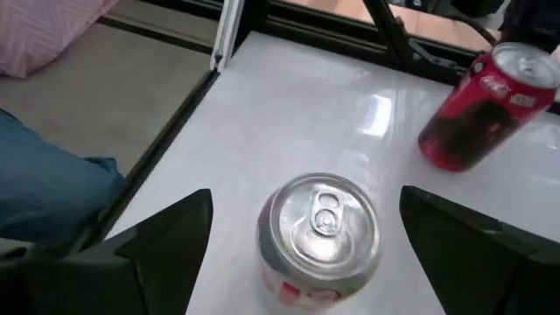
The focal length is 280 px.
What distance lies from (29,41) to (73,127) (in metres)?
0.59

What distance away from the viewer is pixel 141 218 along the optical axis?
10.39 inches

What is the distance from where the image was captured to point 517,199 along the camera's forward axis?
1.006 ft

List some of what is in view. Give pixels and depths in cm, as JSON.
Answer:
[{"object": "dark red can", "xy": [480, 112], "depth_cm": 24.6}]

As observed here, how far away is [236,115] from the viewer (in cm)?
34.7

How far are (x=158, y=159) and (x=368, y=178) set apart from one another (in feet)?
0.75

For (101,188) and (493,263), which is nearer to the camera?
(493,263)

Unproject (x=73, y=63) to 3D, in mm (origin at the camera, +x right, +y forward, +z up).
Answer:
(-1066, 1452, 489)

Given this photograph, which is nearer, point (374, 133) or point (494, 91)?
point (494, 91)

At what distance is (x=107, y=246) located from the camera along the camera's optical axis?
0.213 ft

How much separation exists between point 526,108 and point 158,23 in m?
1.94

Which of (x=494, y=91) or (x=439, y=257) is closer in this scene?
(x=439, y=257)

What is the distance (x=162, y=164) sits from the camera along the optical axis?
299 mm

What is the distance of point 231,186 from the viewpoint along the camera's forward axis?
0.29 m

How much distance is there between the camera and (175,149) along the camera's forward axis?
12.28 inches

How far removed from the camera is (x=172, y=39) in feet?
5.39

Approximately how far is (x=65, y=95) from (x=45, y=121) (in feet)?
0.53

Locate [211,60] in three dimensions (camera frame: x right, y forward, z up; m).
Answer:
(-0.093, 0.383, 0.132)
